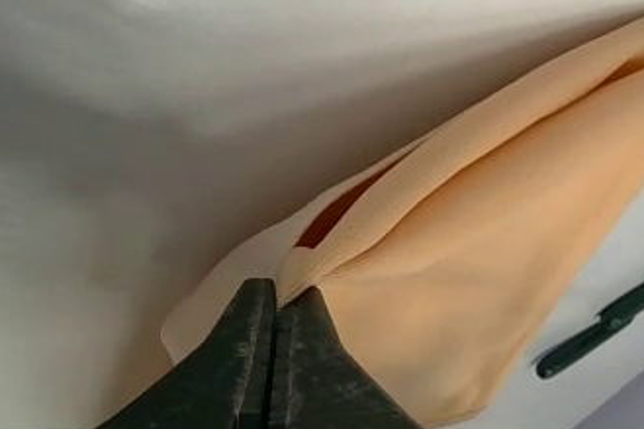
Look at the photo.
What's the depth of the dark handle at <592, 337> in this frame in cm?
47.2 cm

What's the depth of the cloth at <439, 255> in this frame in cm?
20.6 cm

Before grasping the dark handle at <592, 337>, should you move the gripper right?
yep

Side offset from my fingertips to the cloth at <439, 255> in cm?
right 4.0 cm

